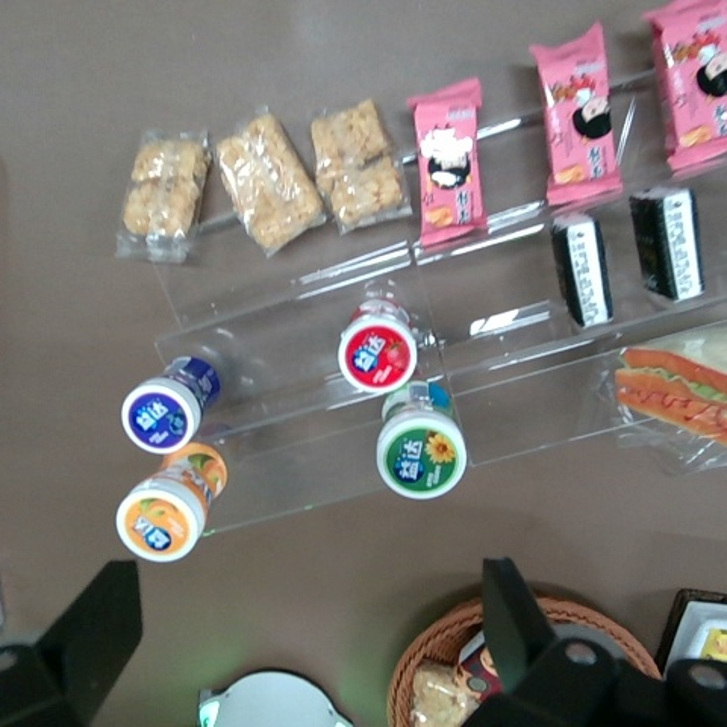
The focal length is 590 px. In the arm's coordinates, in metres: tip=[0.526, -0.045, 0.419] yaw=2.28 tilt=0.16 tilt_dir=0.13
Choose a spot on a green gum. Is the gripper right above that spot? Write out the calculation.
Green gum: pixel (423, 452)
Where the gripper would land: (374, 342)
Error right in the image ≈ 0.034 m
Error up in the image ≈ -0.054 m
Image right, in the arm's axes = (cos(yaw), sin(yaw)) = (cos(2.28), sin(2.28)) = (-0.651, 0.759)
Image up, in the arm's axes = (-sin(yaw), cos(yaw)) = (-0.759, -0.651)
Move = error right × image right + error up × image up = 0.034 × (-0.651, 0.759) + (-0.054) × (-0.759, -0.651) = (0.019, 0.061) m
Target = tip + move = (0.526, -0.045) + (0.019, 0.061) = (0.545, 0.016) m
Distance to move = √(0.019² + 0.061²) = 0.064 m
Lined up (within 0.02 m)? 0.064 ≥ 0.02, so no
